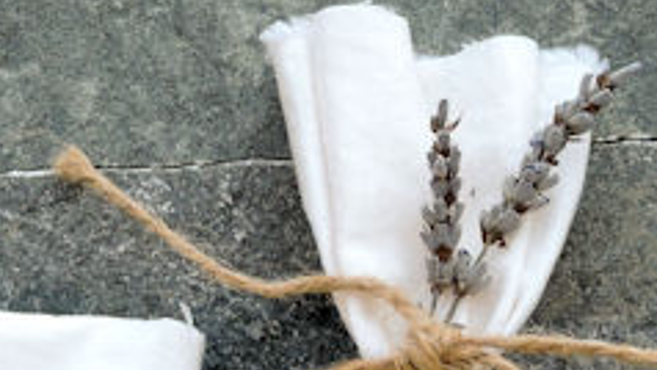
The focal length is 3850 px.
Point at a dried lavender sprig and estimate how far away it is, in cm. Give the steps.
Location: (445, 213)
Endpoints: (440, 103), (451, 294)
Span in the image = sqrt((451 - 440)**2 + (294 - 103)**2) = 191 px
True span ~ 3.4 cm
Distance from the camera = focal length * true span / span in the image = 3850 * 3.4 / 191 = 68.5 cm
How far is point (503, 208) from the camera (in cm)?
69.4
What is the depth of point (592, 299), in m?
0.724
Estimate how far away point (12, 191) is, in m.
0.738
